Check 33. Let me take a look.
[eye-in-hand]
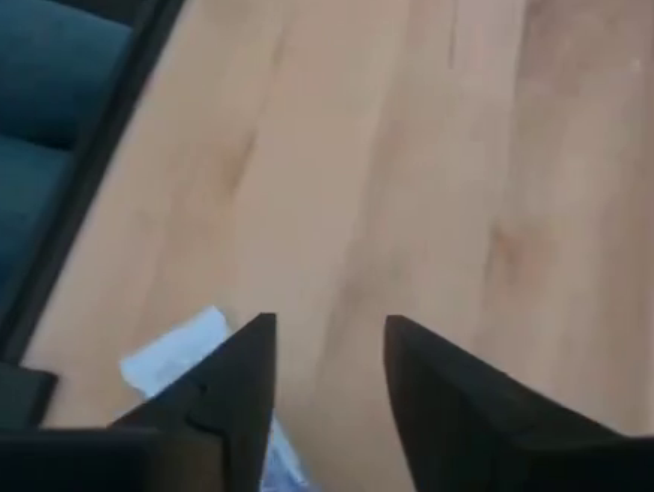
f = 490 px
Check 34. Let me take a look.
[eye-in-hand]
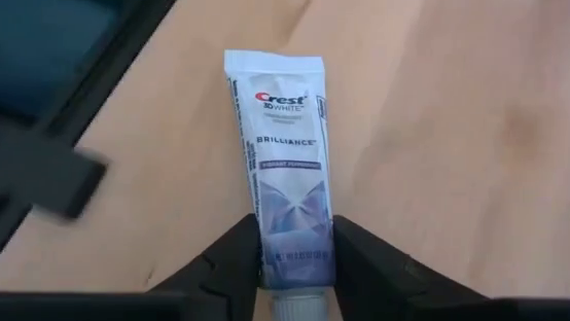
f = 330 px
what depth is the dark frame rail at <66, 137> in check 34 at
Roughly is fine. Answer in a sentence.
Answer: The dark frame rail at <66, 137> in check 34 lies at roughly 12cm from the camera.
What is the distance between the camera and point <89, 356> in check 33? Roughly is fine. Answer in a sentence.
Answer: The estimated depth of point <89, 356> in check 33 from the camera is 16cm.
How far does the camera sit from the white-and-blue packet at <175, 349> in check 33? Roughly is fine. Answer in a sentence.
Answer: Along the camera's viewing axis, the white-and-blue packet at <175, 349> in check 33 is 16cm out.
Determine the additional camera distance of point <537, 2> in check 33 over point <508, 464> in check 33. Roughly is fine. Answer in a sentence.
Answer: Relative to the camera, point <537, 2> in check 33 is deeper than point <508, 464> in check 33 by 14cm.
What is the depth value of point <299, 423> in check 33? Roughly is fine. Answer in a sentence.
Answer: Relative to the camera, point <299, 423> in check 33 sits at a depth of 15cm.
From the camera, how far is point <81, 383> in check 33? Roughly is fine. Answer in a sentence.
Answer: By my estimate, point <81, 383> in check 33 is 16cm from the camera.
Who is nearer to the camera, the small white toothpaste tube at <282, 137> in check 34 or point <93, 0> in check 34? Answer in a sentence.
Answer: Of the two, the small white toothpaste tube at <282, 137> in check 34 and point <93, 0> in check 34, the one nearest the camera is the small white toothpaste tube at <282, 137> in check 34.
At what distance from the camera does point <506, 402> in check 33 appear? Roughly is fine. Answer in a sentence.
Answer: Looking through the camera, point <506, 402> in check 33 is about 7cm away.
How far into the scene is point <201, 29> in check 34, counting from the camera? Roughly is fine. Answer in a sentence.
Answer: The distance between the lens and point <201, 29> in check 34 is 15cm.
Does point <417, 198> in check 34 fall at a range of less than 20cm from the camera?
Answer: Yep
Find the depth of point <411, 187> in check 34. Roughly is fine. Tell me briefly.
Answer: Point <411, 187> in check 34 appears at a camera distance of 12cm.
